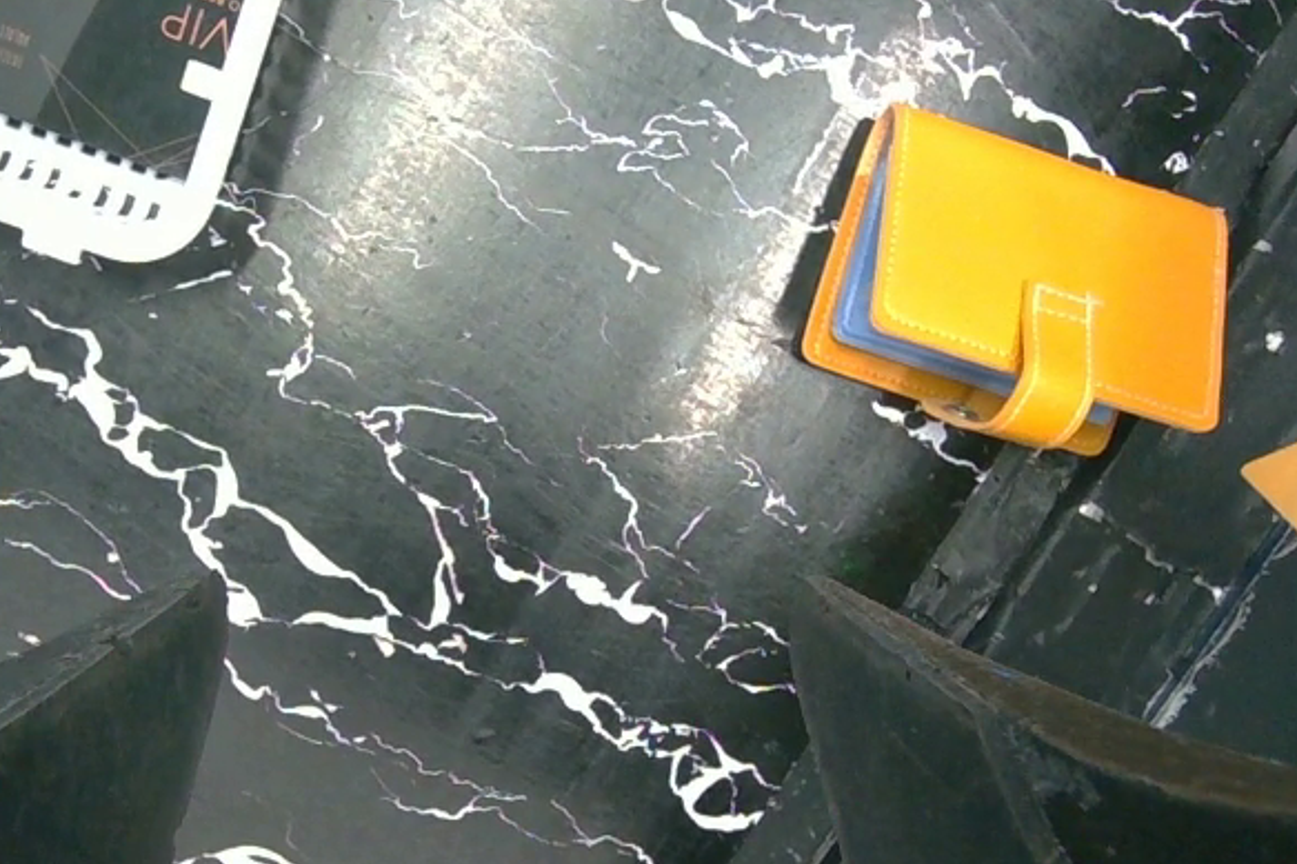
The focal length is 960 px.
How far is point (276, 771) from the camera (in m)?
0.307
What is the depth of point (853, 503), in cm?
30.3
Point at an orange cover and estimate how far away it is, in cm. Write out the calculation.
Location: (1049, 263)
Edges: (837, 235), (1220, 358)
Apparent span = √((1220 − 837)² + (358 − 235)²) = 402 px
Actual span ≈ 10.9 cm
Depth = focal length × actual span ÷ apparent span = 960 × 10.9 ÷ 402 = 26.0 cm
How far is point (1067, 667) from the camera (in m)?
0.316
